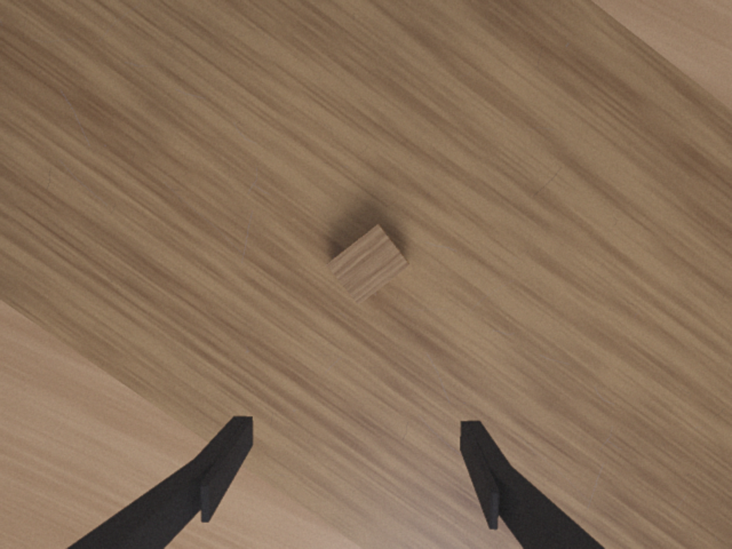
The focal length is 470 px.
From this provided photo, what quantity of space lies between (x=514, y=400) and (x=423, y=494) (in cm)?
6.9

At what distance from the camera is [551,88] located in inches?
8.47

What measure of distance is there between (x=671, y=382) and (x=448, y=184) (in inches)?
5.82

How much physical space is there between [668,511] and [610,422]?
5.8cm

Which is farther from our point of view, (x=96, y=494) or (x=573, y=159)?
(x=96, y=494)

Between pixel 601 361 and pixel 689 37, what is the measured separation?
15.3 centimetres

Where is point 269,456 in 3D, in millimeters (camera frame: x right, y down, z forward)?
(-51, 96, 248)

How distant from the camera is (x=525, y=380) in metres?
0.236

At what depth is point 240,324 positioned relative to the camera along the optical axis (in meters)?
0.238

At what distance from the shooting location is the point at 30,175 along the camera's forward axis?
0.762ft

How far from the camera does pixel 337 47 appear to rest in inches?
8.53

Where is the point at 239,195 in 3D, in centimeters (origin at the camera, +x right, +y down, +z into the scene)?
(-6.1, -3.9, 22.9)

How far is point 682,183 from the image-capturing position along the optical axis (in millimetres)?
219

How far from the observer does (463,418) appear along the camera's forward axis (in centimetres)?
24.0

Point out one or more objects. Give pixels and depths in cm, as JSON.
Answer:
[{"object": "block", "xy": [368, 264], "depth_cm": 21.8}]

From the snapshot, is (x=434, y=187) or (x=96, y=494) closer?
(x=434, y=187)

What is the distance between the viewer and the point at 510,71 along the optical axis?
0.705 ft
